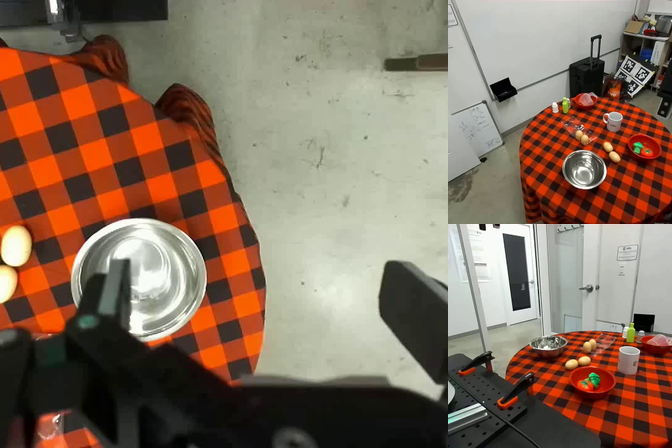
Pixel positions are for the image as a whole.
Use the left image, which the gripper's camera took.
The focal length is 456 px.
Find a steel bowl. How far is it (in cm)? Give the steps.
Pixel: (173, 267)
Edges: (84, 243), (199, 305)
Span in the image = sqrt((199 - 84)**2 + (305 - 243)**2) = 131 px
Real span ~ 19.1 cm
Depth = focal length * real span / span in the image = 456 * 19.1 / 131 = 66.5 cm
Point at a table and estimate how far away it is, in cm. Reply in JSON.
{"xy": [232, 262], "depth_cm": 74.8}
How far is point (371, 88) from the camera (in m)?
1.40
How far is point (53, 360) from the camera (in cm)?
10.9
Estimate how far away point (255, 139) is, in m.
1.41
